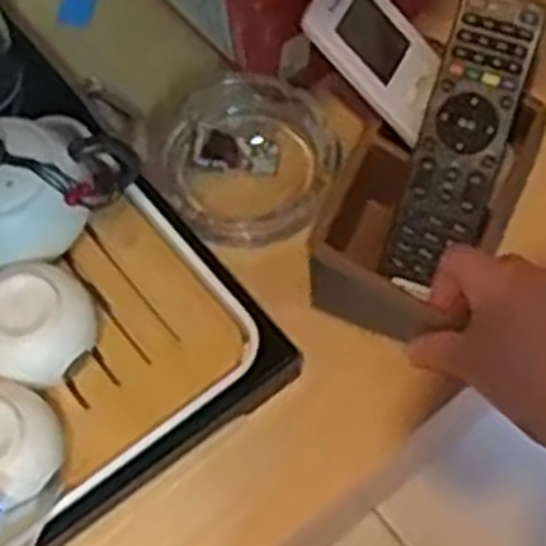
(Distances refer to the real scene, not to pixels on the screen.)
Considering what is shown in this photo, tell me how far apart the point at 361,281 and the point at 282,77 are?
15.9cm

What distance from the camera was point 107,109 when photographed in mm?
684

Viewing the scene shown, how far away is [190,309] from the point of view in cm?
57.3

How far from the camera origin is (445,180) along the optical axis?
22.40 inches

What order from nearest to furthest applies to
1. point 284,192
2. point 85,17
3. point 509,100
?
1. point 509,100
2. point 284,192
3. point 85,17

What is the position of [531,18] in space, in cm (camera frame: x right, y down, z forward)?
(13.4, -13.1, 55.6)

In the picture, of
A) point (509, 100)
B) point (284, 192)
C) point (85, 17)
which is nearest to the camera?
point (509, 100)

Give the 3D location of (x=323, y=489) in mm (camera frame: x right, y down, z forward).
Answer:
(27, 115, 583)

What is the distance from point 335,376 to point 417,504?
0.311 ft

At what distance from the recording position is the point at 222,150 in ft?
2.128

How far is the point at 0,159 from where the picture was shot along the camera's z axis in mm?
544

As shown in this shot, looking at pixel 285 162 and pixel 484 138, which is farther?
pixel 285 162

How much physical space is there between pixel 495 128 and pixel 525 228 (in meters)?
0.110

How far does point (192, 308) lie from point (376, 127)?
13.8 cm

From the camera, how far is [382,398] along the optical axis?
599 millimetres

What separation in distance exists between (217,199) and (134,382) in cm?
13.7

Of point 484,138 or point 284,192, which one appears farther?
point 284,192

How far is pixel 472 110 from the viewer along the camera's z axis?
564 mm

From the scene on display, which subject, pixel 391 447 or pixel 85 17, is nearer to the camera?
pixel 391 447

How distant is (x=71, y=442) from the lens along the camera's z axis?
1.780ft

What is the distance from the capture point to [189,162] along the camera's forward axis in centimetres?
64.8

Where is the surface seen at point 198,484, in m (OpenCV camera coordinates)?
(-0.039, 0.110, 0.571)

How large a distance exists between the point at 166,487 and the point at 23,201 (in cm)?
16.4
